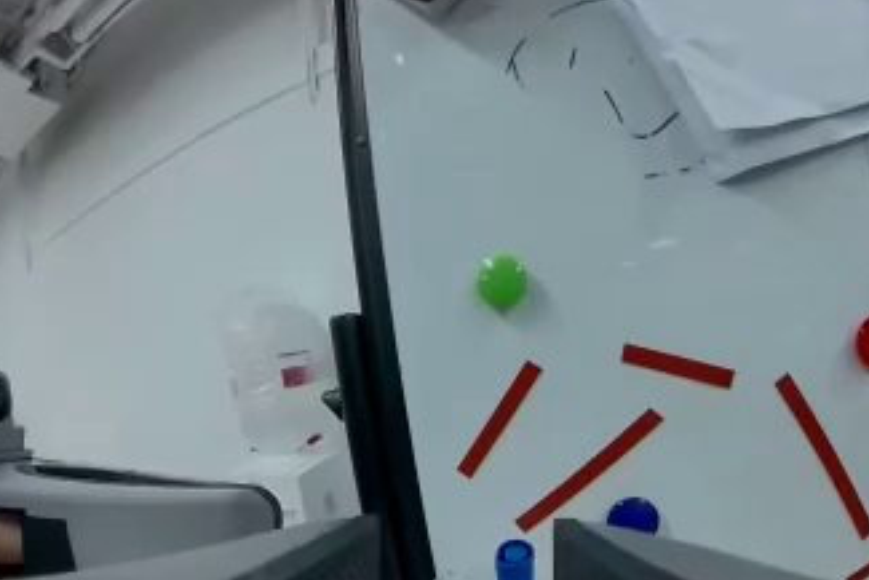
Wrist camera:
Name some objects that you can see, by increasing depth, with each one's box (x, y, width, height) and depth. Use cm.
1. blue round magnet: [607, 497, 53, 38]; 20.2 cm
2. red magnetic strip: [620, 345, 115, 43]; 20.7 cm
3. red magnetic strip: [516, 409, 147, 123]; 20.9 cm
4. green round magnet: [476, 254, 53, 59]; 22.0 cm

